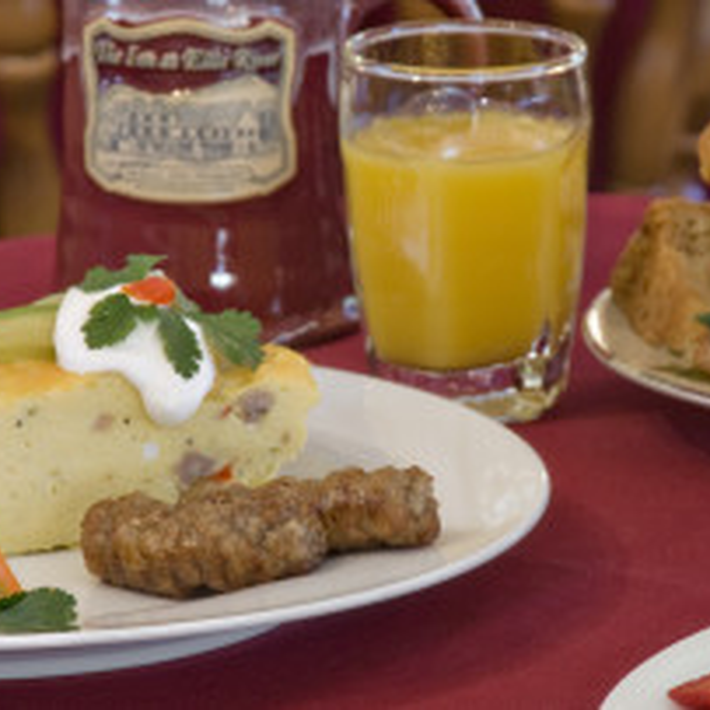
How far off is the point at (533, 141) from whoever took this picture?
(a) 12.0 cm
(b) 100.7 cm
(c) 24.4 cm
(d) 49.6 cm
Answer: (b) 100.7 cm
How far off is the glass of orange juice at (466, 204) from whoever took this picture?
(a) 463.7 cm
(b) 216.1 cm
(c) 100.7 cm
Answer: (c) 100.7 cm
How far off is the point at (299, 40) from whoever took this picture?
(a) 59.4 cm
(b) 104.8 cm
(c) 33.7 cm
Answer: (b) 104.8 cm
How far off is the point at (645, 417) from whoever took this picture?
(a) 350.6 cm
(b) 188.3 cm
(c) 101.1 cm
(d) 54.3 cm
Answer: (c) 101.1 cm
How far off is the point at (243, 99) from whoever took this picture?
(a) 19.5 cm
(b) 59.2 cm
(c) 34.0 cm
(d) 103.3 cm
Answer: (d) 103.3 cm
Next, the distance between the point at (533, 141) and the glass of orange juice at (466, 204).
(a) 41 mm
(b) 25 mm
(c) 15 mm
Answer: (b) 25 mm
